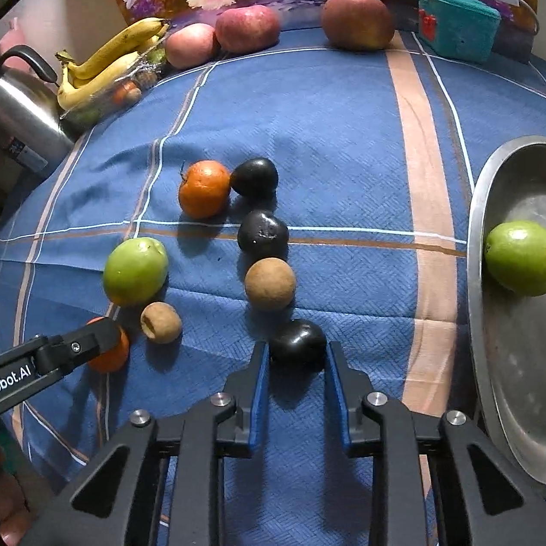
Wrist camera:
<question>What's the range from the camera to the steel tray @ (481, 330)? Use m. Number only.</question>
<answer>0.089</answer>
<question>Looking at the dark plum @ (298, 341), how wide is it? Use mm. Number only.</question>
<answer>27</answer>
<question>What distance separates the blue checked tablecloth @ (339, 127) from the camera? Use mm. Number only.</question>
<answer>161</answer>
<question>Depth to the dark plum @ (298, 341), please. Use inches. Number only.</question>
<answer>4.6</answer>
